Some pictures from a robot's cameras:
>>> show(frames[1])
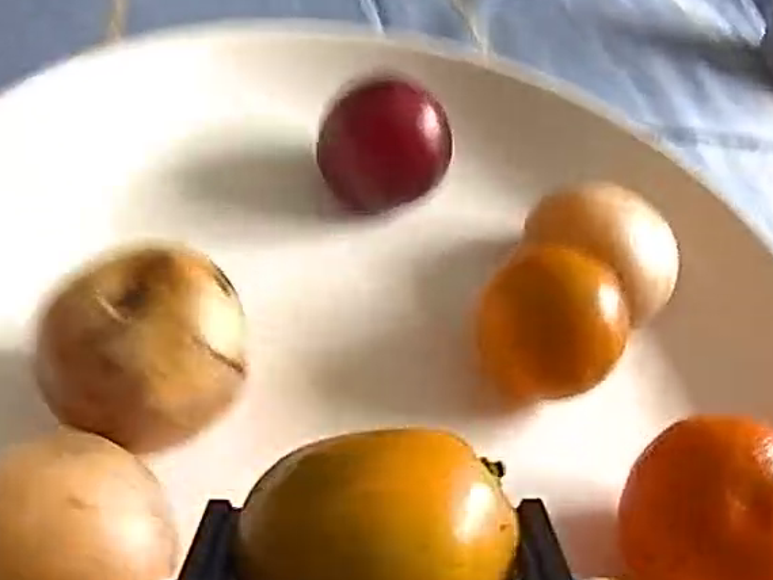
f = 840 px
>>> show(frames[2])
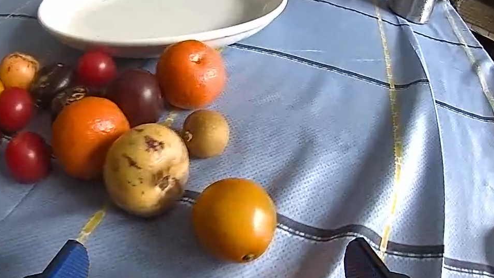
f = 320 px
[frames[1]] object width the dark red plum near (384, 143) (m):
0.04
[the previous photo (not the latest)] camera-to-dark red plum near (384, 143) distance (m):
0.23
